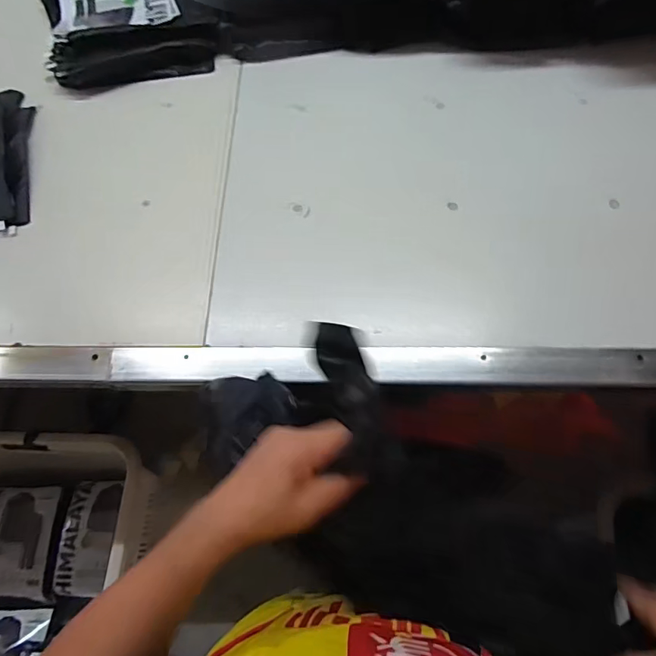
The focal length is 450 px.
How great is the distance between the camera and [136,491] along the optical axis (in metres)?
0.962

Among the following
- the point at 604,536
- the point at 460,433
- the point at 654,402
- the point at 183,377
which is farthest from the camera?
the point at 460,433

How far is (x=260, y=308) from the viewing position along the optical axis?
2.201ft

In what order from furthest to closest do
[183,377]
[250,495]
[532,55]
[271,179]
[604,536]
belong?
[604,536] > [532,55] > [271,179] > [183,377] > [250,495]

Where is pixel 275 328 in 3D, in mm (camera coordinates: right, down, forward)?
(-76, 1, 657)

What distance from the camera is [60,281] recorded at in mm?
675

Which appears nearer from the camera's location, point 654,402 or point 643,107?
point 643,107

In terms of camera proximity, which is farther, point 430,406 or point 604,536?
point 430,406

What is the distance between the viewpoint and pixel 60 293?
2.197 ft

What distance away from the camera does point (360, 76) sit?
0.828 metres

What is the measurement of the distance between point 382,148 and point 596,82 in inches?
15.69

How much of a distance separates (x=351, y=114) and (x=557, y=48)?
39.4 centimetres

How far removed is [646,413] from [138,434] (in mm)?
1432

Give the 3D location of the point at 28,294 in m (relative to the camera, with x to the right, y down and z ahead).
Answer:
(-0.441, -0.049, 0.663)

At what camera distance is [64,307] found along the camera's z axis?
0.662 m

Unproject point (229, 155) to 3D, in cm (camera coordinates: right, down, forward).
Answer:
(-16.5, -28.9, 76.5)

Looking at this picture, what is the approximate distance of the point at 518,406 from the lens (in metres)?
1.355

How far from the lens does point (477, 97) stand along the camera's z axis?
2.638ft

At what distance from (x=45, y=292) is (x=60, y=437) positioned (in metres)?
0.505

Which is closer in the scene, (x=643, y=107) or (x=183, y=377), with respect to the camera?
(x=183, y=377)

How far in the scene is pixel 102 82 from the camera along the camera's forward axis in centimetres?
83.8

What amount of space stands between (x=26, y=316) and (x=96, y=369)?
0.489 feet

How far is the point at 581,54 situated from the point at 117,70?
0.838 m
